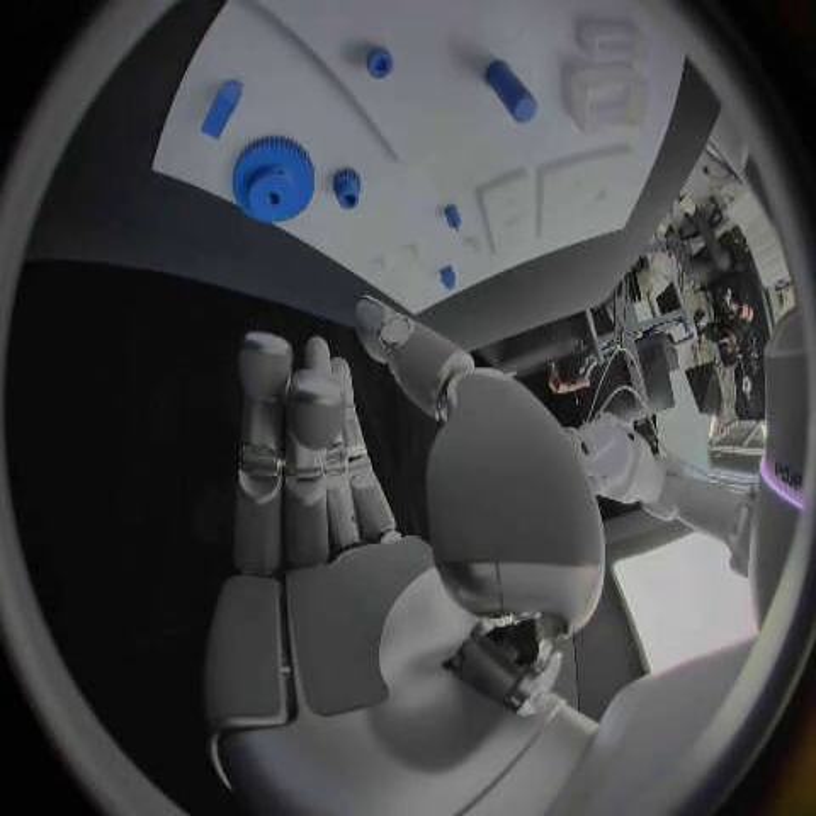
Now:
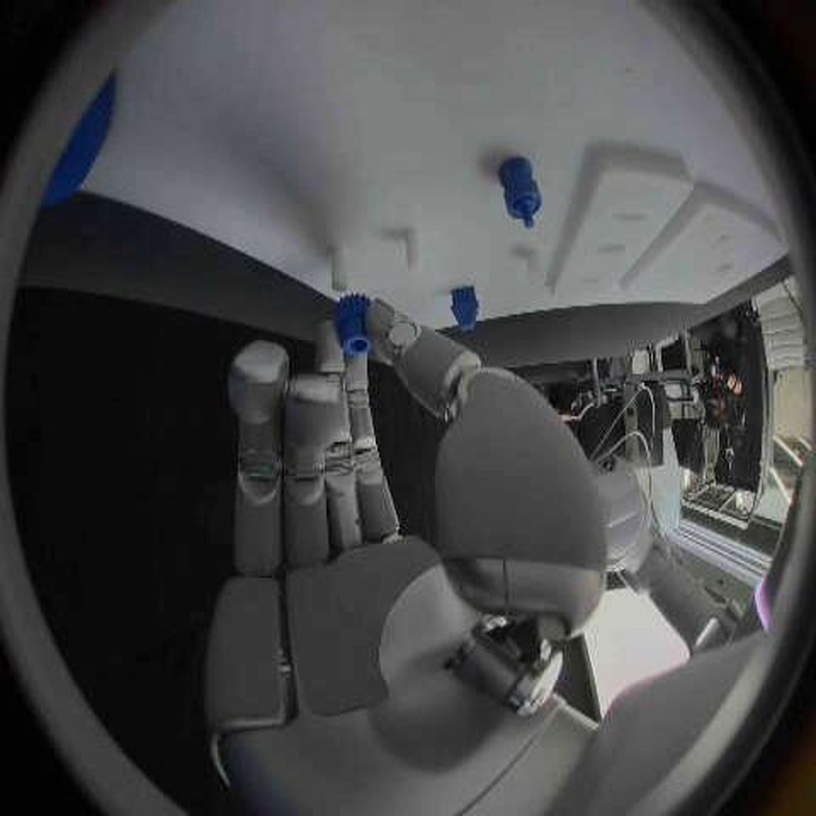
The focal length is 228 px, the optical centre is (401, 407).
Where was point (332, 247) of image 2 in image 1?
[379, 257]
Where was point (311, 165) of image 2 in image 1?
[375, 225]
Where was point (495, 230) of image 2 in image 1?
[452, 234]
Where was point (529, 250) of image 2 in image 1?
[473, 238]
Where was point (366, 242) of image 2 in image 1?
[394, 253]
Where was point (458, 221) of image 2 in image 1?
[433, 235]
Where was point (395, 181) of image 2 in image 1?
[406, 226]
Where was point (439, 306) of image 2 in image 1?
[435, 284]
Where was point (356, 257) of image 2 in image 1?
[389, 261]
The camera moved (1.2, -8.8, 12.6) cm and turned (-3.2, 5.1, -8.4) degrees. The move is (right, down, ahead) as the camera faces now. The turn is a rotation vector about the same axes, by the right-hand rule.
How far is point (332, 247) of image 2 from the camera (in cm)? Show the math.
Match in image 1: (379, 257)
Lens distortion: too large to triangulate
Depth by eye ≈ 10.7 cm
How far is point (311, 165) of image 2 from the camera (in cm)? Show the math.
Match in image 1: (375, 225)
Lens distortion: too large to triangulate
Depth by eye ≈ 6.1 cm
